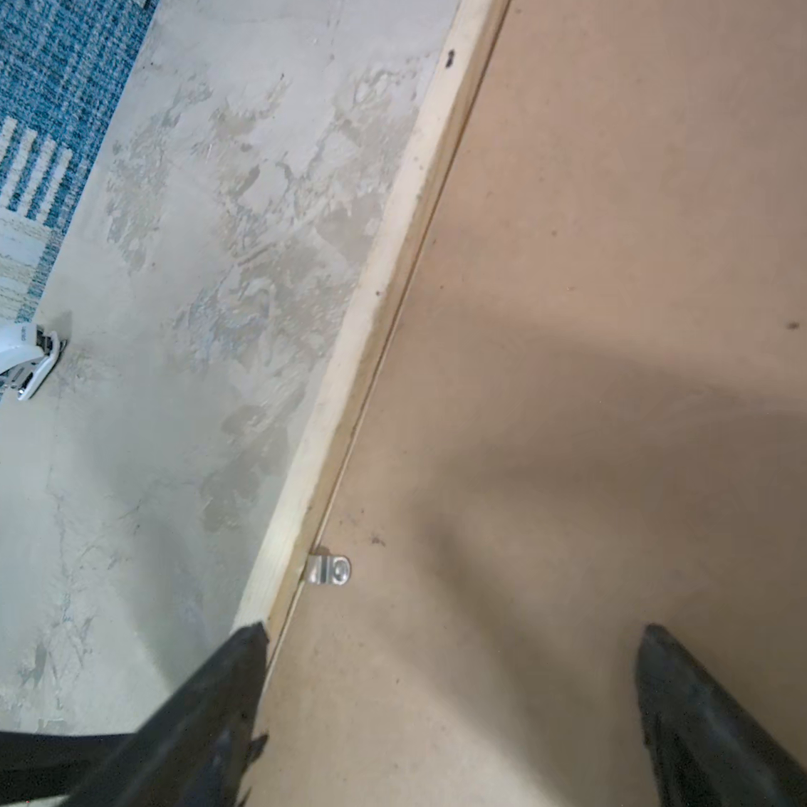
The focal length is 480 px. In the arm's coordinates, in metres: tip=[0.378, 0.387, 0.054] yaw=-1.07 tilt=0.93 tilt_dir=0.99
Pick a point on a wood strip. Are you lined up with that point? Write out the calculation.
Wood strip: pixel (375, 305)
Spot straight below the gripper: (506, 640)
Error right in the picture ≈ -0.044 m
Error up in the picture ≈ 0.096 m
Picture right, in the arm's axes = (cos(yaw), sin(yaw)) = (cos(-1.07), sin(-1.07)) = (0.480, -0.877)
Picture up, in the arm's axes = (-sin(yaw), cos(yaw)) = (0.877, 0.480)
Move = error right × picture right + error up × picture up = -0.044 × (0.480, -0.877) + 0.096 × (0.877, 0.480) = (0.063, 0.085) m
New position = tip + move = (0.378, 0.387) + (0.063, 0.085) = (0.441, 0.472) m
Distance to move = √(0.063² + 0.085²) = 0.106 m
Lined up (within 0.02 m)? 0.106 ≥ 0.02, so no
